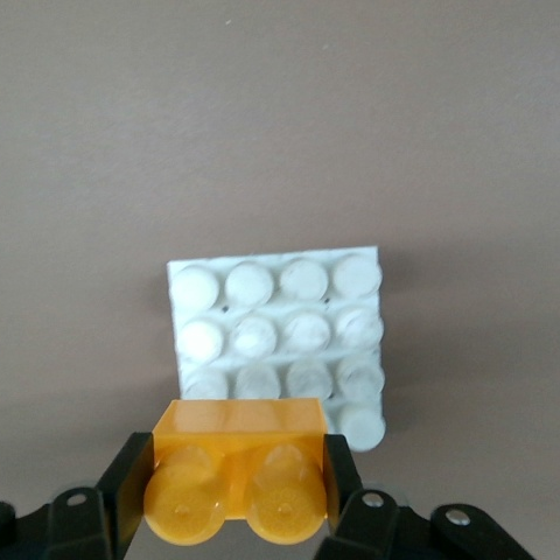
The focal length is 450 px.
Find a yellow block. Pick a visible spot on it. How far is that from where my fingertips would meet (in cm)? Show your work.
Where the fingertips would meet: at (237, 456), depth ≈ 16.4 cm
Yellow block: at (235, 460), depth ≈ 15.0 cm
Ahead = object depth − fingertip depth = 15.0 − 16.4 = -1.4 cm
Right of the fingertips ≈ 0.0 cm
Down from the fingertips ≈ -0.4 cm
Straight-line distance = √(ahead² + right² + down²) = √((-1.4)² + 0.0² + (-0.4)²) = 1.5 cm
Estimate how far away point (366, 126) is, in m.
0.271
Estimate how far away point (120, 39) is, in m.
0.255
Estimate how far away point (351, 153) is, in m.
0.273
